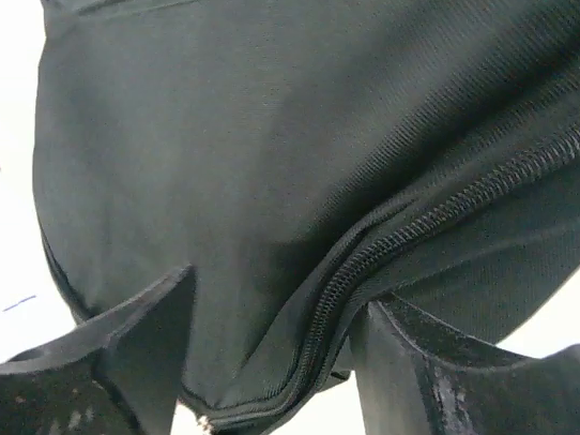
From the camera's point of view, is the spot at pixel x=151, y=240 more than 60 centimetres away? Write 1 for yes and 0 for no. 0
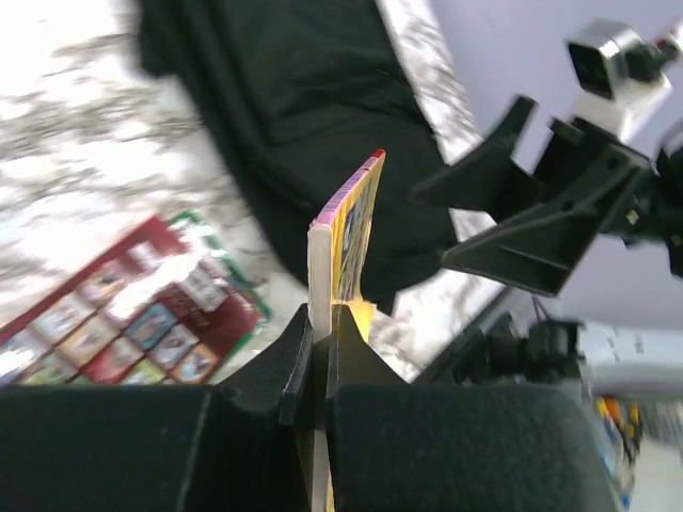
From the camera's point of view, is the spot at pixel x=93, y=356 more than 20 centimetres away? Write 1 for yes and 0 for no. 1
